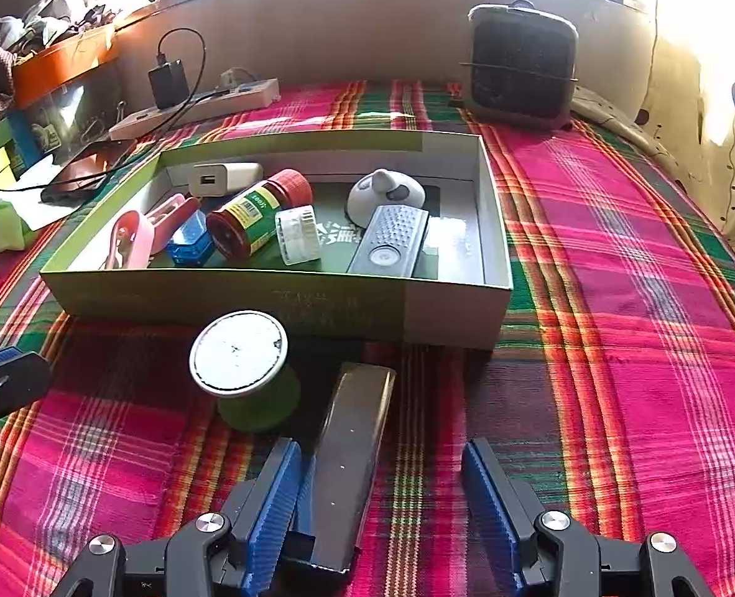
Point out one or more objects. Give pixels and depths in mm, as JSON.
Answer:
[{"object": "white charger", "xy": [212, 177], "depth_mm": 220}, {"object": "grey remote", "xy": [390, 239], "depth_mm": 166}, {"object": "red-capped jar", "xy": [255, 214], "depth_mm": 184}, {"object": "power strip", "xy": [193, 108], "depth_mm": 431}, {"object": "small dark heater", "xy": [520, 64], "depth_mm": 307}, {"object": "flat dark bar", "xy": [348, 463], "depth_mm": 109}]

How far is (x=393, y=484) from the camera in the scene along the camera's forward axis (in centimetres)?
11.4

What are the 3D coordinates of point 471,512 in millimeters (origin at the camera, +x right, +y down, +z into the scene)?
(32, 65, 101)

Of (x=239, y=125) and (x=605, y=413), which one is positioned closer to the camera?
(x=605, y=413)

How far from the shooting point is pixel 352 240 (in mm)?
204

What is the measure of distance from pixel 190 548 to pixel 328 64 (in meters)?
0.624

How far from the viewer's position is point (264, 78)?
545 millimetres

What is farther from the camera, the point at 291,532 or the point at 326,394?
the point at 326,394

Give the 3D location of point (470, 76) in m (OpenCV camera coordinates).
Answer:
(0.102, -0.233, 0.337)

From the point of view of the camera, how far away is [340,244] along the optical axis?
0.665 feet

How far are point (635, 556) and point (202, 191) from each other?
0.266m

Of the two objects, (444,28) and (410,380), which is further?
(444,28)

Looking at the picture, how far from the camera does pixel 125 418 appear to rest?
0.135 m

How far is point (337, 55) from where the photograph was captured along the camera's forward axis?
1.667 feet

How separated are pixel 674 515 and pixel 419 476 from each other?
0.338 ft

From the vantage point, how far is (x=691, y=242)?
0.697 ft

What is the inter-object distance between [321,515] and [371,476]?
2.0 cm

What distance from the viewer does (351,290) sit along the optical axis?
0.137 meters
